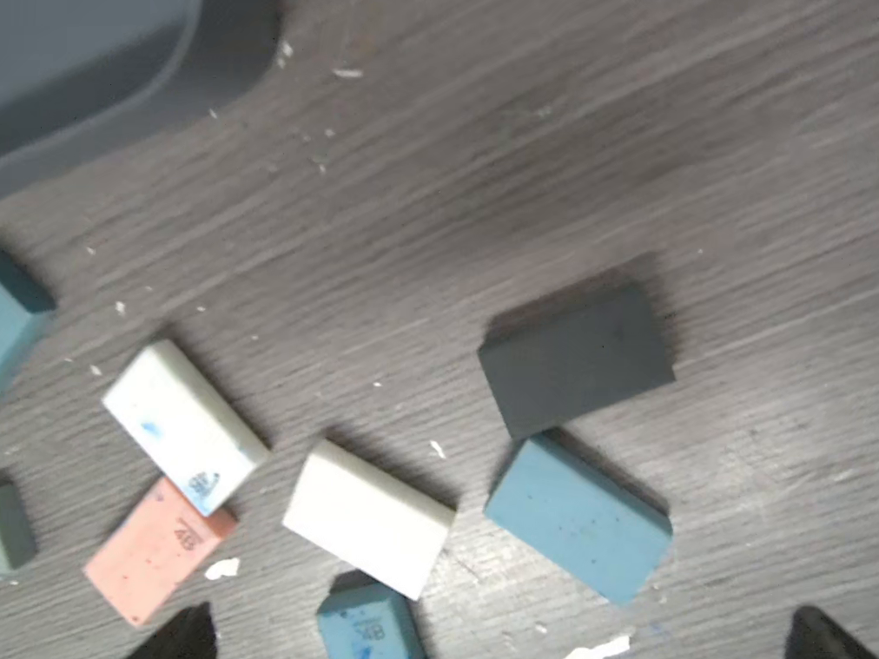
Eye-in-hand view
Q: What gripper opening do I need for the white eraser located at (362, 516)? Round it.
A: 3 cm
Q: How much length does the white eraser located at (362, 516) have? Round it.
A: 4 cm
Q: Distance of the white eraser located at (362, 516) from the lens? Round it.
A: 16 cm
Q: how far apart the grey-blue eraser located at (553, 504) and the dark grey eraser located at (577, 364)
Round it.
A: 4 cm
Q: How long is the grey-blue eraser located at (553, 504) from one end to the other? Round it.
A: 4 cm
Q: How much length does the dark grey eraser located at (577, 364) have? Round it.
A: 5 cm
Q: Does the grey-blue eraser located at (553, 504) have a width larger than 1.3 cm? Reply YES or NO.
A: YES
